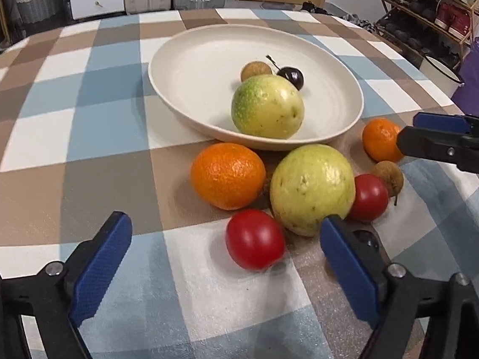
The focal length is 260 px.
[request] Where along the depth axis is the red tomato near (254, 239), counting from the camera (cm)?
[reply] The red tomato near (254, 239) sits about 11.2cm away.
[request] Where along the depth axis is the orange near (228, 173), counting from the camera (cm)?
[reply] The orange near (228, 173) sits about 12.8cm away.
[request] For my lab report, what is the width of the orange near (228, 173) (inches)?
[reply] The orange near (228, 173): about 1.5in.
